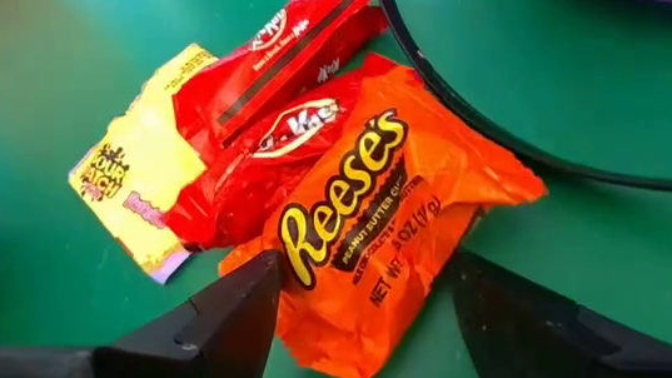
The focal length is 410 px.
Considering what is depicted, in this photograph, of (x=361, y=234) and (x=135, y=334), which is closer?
(x=135, y=334)

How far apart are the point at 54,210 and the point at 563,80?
7.79 inches

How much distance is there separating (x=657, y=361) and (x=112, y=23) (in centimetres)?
25.6

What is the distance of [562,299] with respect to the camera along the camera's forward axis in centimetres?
7.4

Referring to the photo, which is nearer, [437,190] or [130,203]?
[437,190]

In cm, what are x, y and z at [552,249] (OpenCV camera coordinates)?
(5.7, 1.6, 10.8)

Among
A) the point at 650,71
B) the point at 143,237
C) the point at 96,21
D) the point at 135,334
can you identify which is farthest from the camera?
the point at 96,21

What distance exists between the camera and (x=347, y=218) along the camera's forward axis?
9.8 centimetres

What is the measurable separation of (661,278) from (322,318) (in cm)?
8.2

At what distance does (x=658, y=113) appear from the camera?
0.116 metres

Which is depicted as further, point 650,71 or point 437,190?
point 650,71

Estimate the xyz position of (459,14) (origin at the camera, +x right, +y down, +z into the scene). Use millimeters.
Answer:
(45, -63, 150)

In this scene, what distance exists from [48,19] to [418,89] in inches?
9.66

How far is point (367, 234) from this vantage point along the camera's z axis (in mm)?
97

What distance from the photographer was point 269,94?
0.428 feet

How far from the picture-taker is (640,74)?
4.80 inches

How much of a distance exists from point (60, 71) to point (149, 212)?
0.125 m

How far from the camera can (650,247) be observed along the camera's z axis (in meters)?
0.102

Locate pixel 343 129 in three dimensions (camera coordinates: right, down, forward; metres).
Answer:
(0.002, -0.016, 0.111)

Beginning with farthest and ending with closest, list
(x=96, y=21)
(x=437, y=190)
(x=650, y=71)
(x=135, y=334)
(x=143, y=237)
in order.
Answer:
(x=96, y=21), (x=143, y=237), (x=650, y=71), (x=437, y=190), (x=135, y=334)

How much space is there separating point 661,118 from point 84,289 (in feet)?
0.634

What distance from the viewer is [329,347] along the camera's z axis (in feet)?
0.328

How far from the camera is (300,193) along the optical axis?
10.2cm
